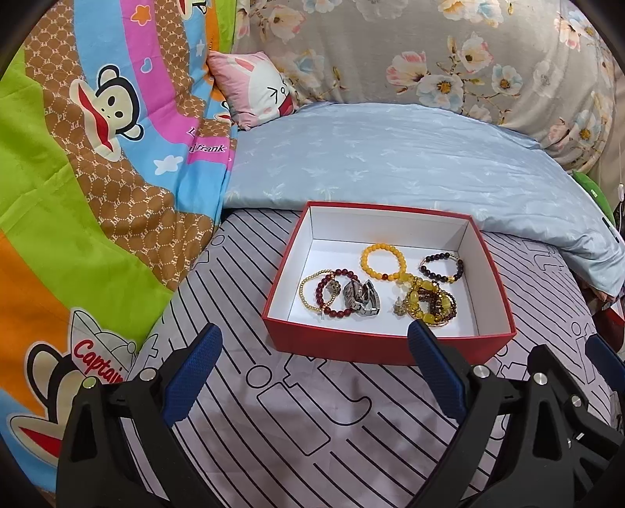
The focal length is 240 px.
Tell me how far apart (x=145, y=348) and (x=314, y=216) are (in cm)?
28.5

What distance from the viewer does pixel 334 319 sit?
0.25 m

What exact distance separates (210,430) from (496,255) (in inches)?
17.15

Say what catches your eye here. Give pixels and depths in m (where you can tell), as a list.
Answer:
- dark red bracelet (336, 295)
- gold bead bracelet (309, 293)
- yellow bracelet (385, 262)
- dark bead bracelet (441, 268)
- red box (375, 348): 0.182 m
- striped bed sheet (313, 422): 0.174 m

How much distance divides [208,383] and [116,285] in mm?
170

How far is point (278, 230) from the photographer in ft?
1.22

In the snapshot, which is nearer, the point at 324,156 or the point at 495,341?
the point at 495,341

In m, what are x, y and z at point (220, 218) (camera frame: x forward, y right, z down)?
(0.408, -0.167, -0.064)

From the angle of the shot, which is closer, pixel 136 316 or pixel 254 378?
pixel 254 378

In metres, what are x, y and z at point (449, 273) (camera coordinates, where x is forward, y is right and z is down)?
(0.282, 0.181, 0.026)

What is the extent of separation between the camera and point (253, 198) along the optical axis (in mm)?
395

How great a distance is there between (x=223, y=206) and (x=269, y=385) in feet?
1.06

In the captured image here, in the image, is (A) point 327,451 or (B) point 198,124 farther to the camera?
(B) point 198,124

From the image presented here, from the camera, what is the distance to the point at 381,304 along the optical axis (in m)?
0.26

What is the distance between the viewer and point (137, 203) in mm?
309

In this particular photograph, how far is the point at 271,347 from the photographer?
23.3cm

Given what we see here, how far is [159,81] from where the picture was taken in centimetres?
36.5

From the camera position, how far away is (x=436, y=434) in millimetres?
149
